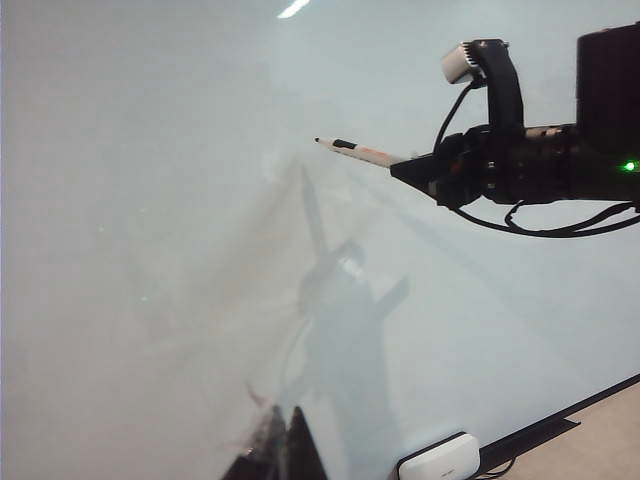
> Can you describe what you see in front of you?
A black robot arm reaches in from the right holding a pale marker-like pen near a large, glossy white surface, with a small white device at the bottom edge and a blurry dark gripper tip in the foreground.
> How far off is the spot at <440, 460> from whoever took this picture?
65.2 cm
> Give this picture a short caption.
Robot arm poised to write
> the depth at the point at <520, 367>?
71.3 cm
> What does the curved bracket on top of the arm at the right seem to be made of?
It looks like it's made of black plastic.
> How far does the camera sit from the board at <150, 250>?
48.3 cm
